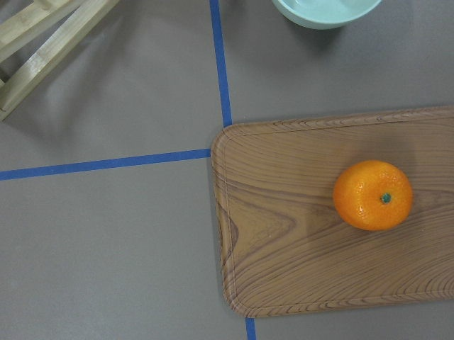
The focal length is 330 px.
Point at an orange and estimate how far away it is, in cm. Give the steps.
Location: (372, 193)
Edges: (372, 160), (372, 230)
Apparent size = 230 - 160 = 70 px
Actual size ≈ 7.0 cm
Distance from the camera = focal length * actual size / apparent size = 330 * 7.0 / 70 = 33.0 cm
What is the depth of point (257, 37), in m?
0.378
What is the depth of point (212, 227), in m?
0.375
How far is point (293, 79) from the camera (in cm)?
37.8
